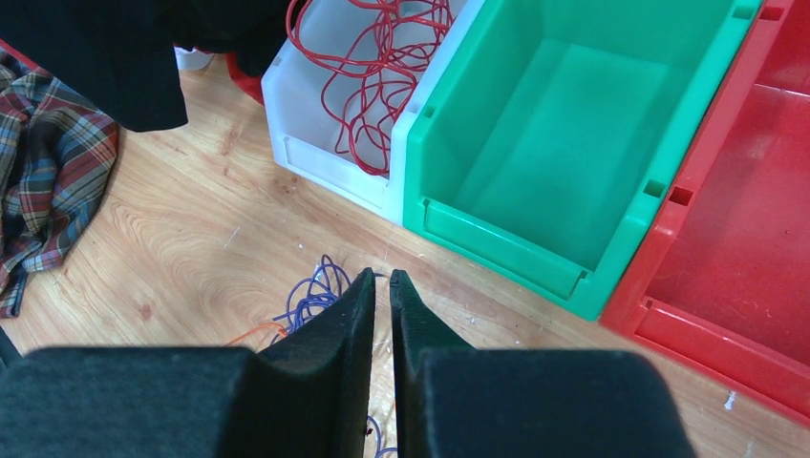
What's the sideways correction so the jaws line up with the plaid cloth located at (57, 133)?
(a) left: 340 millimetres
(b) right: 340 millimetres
a
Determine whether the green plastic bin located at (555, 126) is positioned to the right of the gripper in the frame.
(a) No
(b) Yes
b
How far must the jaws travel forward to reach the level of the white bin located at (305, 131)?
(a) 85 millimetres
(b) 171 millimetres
b
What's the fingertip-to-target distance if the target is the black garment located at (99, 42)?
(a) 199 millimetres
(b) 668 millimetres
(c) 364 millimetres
a
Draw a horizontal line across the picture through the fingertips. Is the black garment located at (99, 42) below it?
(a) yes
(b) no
b
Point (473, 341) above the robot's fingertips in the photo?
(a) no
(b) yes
a
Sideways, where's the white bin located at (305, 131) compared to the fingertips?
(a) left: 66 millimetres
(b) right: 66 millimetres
a
